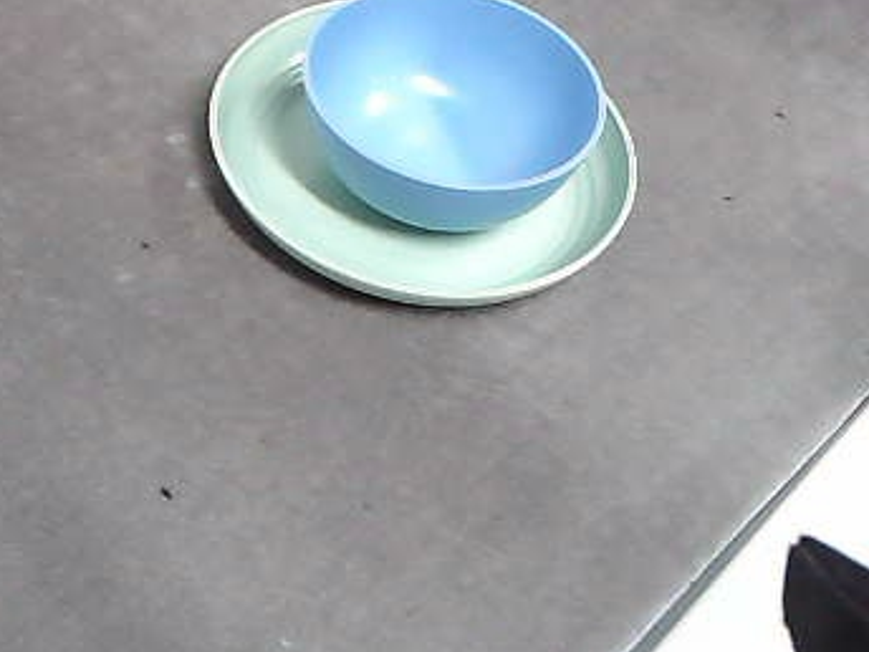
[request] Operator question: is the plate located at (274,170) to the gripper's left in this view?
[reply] yes
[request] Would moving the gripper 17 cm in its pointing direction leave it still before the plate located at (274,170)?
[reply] yes
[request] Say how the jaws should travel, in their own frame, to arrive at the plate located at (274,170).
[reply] left 4.3 cm, then down 5.7 cm, then forward 40.5 cm
